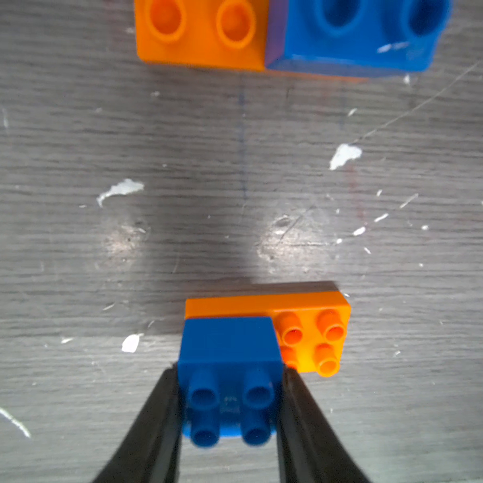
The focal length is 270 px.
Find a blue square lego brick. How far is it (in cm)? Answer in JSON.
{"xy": [230, 363], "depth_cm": 7.4}
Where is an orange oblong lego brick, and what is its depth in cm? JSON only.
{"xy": [310, 317], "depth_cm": 9.6}
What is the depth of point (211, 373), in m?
0.074
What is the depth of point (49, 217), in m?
0.087
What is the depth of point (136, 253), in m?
0.095
